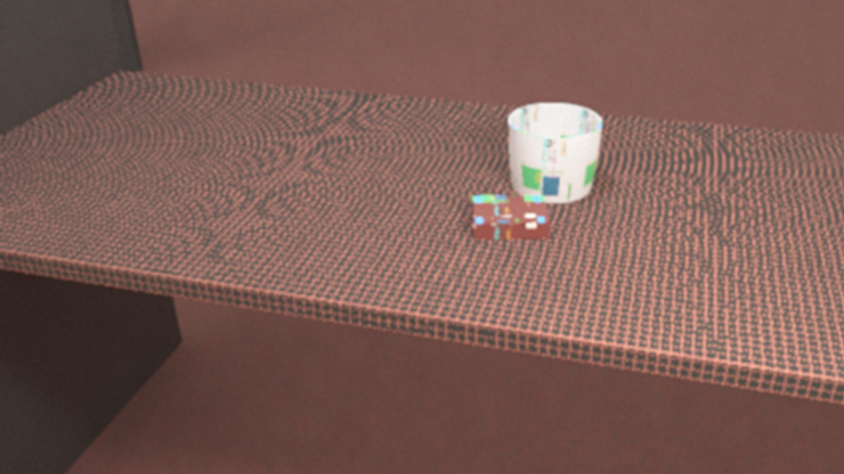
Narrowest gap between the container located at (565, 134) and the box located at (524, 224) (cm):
2.4cm
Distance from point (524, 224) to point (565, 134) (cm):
21.6cm
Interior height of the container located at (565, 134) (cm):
9.1cm
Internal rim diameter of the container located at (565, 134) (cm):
11.8cm
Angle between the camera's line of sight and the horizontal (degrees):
31°
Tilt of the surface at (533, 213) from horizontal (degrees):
1°
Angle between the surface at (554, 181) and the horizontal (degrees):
84°
